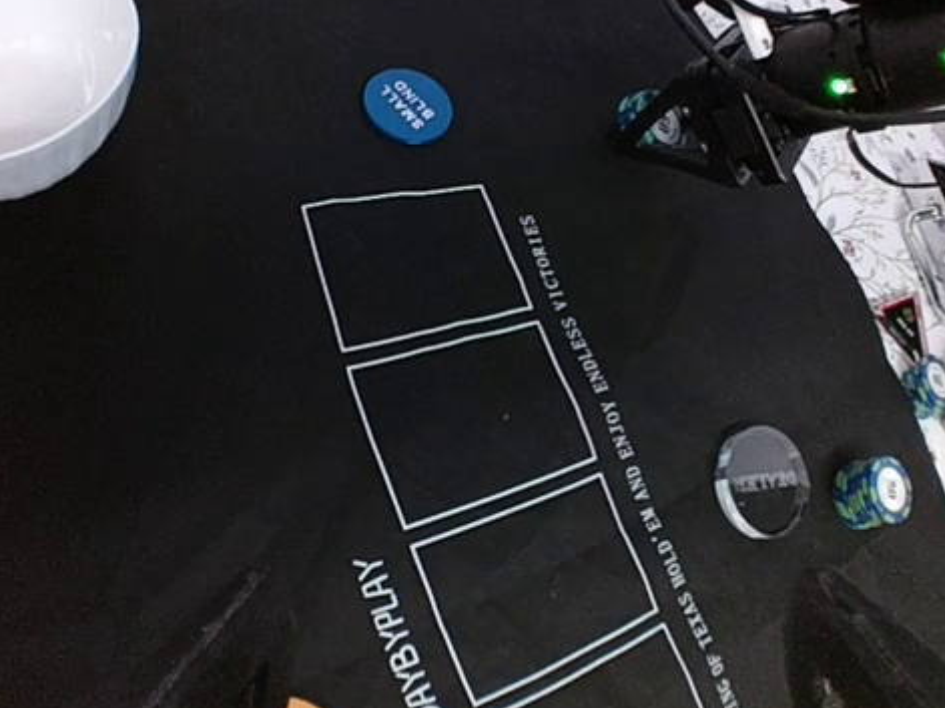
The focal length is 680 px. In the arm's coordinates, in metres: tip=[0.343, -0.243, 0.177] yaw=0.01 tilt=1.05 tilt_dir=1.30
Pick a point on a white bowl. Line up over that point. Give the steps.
White bowl: at (19, 37)
Spot straight below the gripper: (339, 616)
Offset right in the image ~ -0.189 m
Offset up in the image ~ 0.201 m
Image right, in the arm's axes = (cos(yaw), sin(yaw)) = (cos(0.01), sin(0.01)) = (1.000, 0.010)
Image up, in the arm's axes = (-sin(yaw), cos(yaw)) = (-0.010, 1.000)
Move = offset right * image right + offset up * image up = -0.189 * (1.000, 0.010) + 0.201 * (-0.010, 1.000) = (-0.191, 0.199) m
Goal = tip + move = (0.343, -0.243) + (-0.191, 0.199) = (0.152, -0.044) m
Length of the move = sqrt((-0.191)**2 + 0.199**2) = 0.276 m
Lined up to begin with (within 0.02 m)? 0.276 >= 0.02, so no
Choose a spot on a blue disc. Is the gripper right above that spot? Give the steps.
Blue disc: at (408, 103)
Spot straight below the gripper: (339, 616)
Offset right in the image ~ 0.002 m
Offset up in the image ~ 0.248 m
Image right, in the arm's axes = (cos(yaw), sin(yaw)) = (cos(0.01), sin(0.01)) = (1.000, 0.010)
Image up, in the arm's axes = (-sin(yaw), cos(yaw)) = (-0.010, 1.000)
Move = offset right * image right + offset up * image up = 0.002 * (1.000, 0.010) + 0.248 * (-0.010, 1.000) = (0.000, 0.248) m
Goal = tip + move = (0.343, -0.243) + (0.000, 0.248) = (0.343, 0.005) m
Length of the move = sqrt(0.000**2 + 0.248**2) = 0.248 m
Lined up (within 0.02 m)? 0.248 >= 0.02, so no
